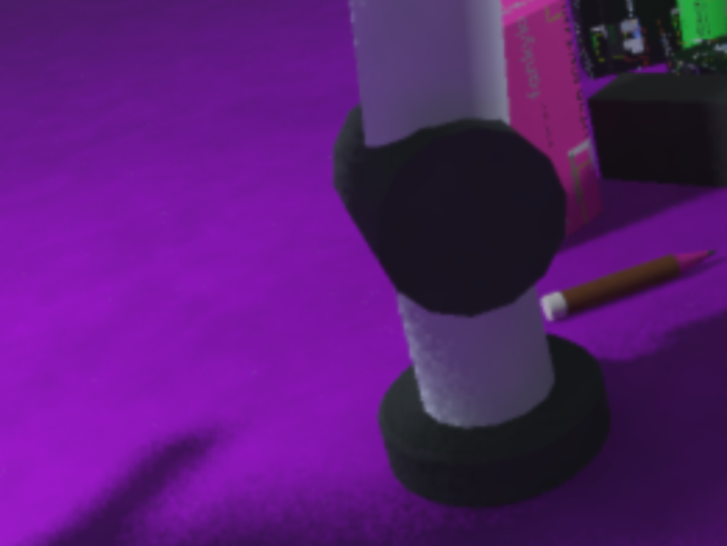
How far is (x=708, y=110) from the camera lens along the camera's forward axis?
0.891 m

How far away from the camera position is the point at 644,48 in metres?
1.203

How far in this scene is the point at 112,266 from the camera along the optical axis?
3.520 feet

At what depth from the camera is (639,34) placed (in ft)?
3.924

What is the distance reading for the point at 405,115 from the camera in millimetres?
581

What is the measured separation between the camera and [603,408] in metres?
0.662

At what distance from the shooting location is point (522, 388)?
2.125 ft

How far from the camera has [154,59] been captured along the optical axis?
1.731m

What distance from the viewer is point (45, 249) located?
1.148 meters
